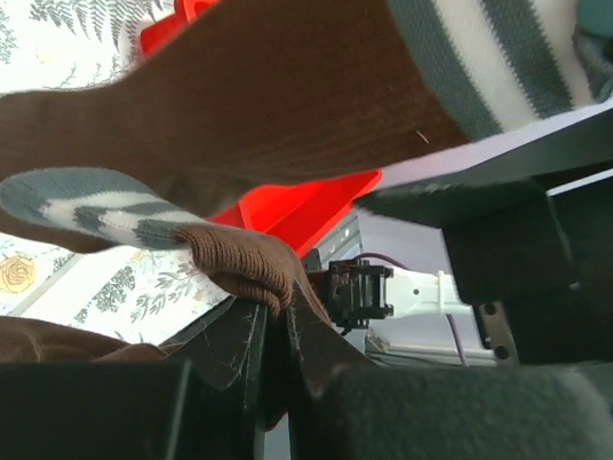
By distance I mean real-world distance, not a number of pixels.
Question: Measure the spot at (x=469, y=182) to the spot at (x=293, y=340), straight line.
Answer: 4.2 in

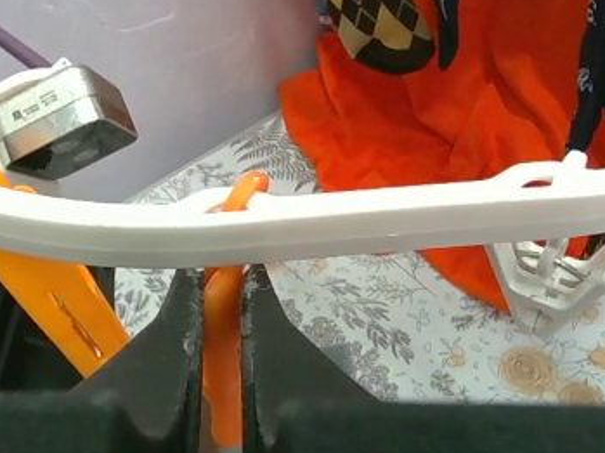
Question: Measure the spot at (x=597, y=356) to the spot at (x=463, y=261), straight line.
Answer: 4.8 in

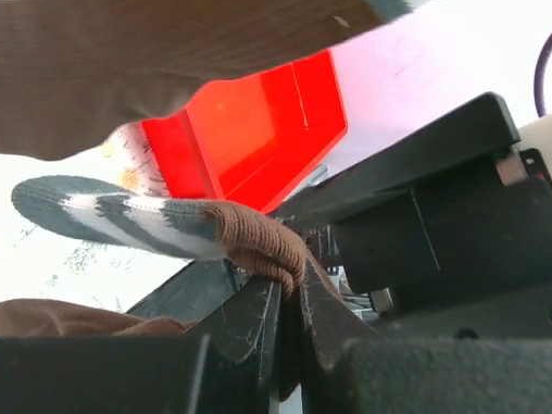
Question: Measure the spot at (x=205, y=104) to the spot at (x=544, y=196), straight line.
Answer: 18.4 in

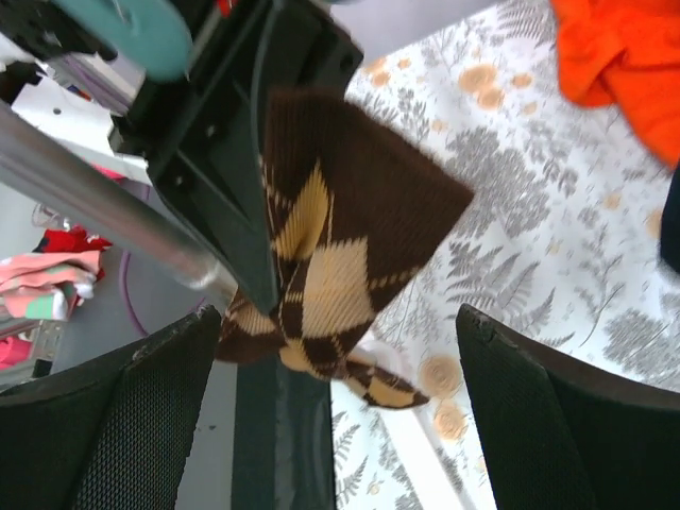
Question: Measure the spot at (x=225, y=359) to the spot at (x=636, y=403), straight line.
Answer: 7.5 in

